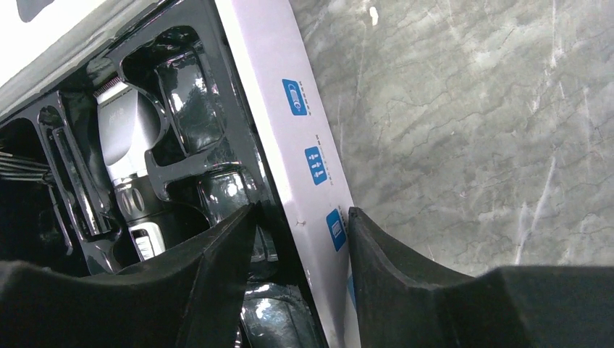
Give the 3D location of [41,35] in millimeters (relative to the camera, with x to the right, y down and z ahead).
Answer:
(-131, -66, 151)

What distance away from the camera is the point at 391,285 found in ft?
0.212

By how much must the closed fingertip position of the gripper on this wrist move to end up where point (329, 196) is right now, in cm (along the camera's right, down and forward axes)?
(1.3, -0.8, -0.6)

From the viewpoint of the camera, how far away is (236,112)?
0.126 meters

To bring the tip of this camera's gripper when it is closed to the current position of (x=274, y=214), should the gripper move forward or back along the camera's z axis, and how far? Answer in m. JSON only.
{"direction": "back", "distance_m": 0.022}

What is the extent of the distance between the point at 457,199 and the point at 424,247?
30mm

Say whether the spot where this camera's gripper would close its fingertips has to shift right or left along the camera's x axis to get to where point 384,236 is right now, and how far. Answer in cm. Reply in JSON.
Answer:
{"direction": "right", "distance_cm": 2.9}

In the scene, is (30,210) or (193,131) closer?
(193,131)

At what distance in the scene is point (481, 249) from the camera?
0.480ft

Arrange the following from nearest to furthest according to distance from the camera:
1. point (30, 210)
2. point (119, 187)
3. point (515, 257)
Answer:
point (515, 257) < point (119, 187) < point (30, 210)

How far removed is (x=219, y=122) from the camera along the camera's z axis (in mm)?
138

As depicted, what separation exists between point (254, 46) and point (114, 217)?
12.5cm

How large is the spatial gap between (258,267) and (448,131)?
0.347 ft

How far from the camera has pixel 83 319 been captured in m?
0.043

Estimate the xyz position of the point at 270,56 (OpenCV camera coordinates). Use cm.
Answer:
(-1.8, -4.8, 13.0)

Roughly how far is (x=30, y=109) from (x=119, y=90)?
0.062m

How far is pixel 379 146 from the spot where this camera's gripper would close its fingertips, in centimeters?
5.1

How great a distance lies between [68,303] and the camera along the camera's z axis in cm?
4.0

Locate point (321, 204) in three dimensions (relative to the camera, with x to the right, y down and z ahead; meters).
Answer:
(0.004, 0.013, 0.134)

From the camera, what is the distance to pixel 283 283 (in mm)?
136

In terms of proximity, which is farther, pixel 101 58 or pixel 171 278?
pixel 101 58

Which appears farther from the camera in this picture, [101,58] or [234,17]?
[101,58]

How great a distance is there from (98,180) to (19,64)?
68 millimetres

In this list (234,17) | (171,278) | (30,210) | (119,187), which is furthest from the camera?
(30,210)

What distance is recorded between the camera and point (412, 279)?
0.063 metres

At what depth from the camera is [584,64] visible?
12.0 cm
